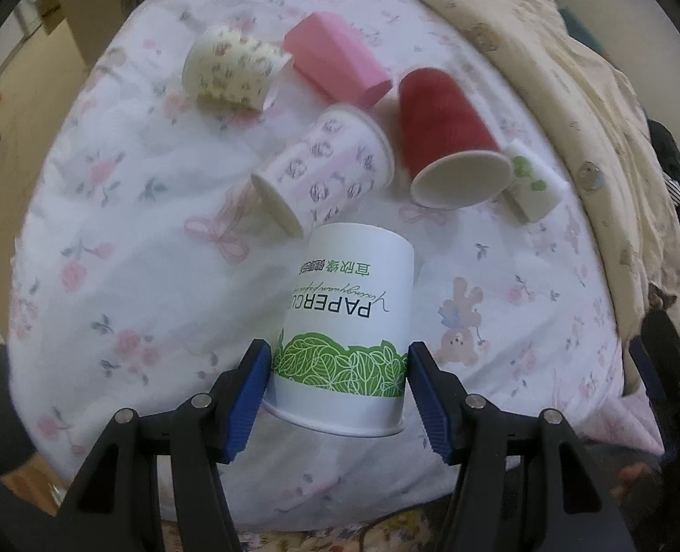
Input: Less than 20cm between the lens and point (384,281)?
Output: Yes
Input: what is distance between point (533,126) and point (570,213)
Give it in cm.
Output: 14.2
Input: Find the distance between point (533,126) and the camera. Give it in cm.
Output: 30.6
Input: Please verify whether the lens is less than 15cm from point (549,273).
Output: No
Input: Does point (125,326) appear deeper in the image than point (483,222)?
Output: No
